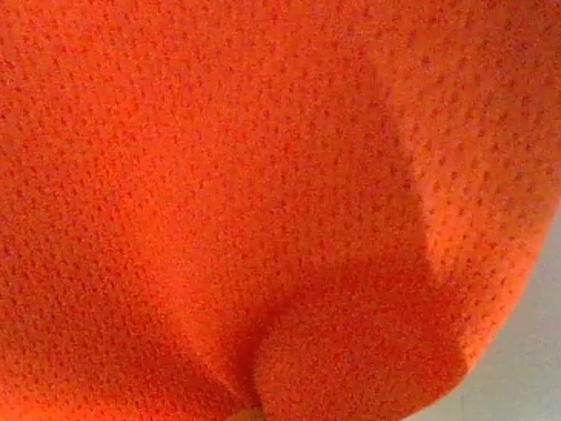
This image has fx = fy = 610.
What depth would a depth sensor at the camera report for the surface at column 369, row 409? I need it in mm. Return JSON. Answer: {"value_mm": 77}
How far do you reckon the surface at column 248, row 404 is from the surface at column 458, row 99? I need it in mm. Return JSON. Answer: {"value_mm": 54}
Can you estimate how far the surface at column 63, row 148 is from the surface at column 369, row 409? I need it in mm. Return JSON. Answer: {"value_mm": 57}
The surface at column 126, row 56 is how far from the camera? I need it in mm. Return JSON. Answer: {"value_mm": 87}
